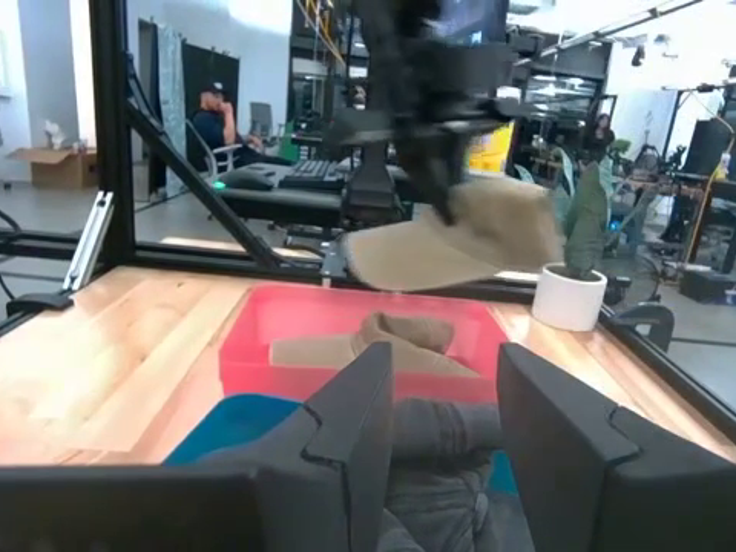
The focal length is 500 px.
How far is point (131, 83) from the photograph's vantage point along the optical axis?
0.695m

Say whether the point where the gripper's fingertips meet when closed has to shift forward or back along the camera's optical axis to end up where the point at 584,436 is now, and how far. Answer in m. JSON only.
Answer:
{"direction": "back", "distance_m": 0.043}

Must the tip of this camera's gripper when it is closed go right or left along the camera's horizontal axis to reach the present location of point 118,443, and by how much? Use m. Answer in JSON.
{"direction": "left", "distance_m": 0.205}

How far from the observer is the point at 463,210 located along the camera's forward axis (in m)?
0.403

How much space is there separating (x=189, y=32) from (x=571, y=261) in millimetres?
5292

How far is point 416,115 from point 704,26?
5397 millimetres

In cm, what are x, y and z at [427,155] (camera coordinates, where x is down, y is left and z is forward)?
(-9.6, -4.8, 39.4)

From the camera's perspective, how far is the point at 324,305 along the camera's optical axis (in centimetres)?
55.7

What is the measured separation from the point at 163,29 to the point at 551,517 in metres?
5.825

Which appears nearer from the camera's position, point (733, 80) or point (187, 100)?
point (733, 80)

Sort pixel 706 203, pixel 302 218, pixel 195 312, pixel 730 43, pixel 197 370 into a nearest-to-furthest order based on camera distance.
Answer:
1. pixel 197 370
2. pixel 195 312
3. pixel 302 218
4. pixel 706 203
5. pixel 730 43

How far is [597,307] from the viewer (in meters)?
0.686

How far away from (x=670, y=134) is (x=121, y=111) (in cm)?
515.9

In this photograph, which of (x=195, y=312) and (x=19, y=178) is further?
(x=19, y=178)

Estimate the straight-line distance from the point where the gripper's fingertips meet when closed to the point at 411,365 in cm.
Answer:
32.8

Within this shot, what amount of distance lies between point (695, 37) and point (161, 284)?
539.0cm

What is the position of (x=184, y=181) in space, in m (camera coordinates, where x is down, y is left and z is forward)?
(-0.137, 0.264, 0.741)

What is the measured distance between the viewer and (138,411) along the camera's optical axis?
16.75 inches

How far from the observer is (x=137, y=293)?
0.665m

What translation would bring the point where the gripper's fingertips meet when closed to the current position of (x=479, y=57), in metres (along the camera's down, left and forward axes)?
(-0.176, -0.062, 0.243)

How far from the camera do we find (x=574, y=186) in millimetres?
650

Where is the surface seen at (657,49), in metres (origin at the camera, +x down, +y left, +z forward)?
(-2.136, -2.732, 4.477)

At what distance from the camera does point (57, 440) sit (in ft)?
1.260

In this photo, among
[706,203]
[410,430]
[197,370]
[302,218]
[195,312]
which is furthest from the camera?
[706,203]

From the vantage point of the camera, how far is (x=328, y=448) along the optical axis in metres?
0.061

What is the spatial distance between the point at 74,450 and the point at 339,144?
29.7 centimetres

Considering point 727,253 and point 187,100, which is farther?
point 187,100
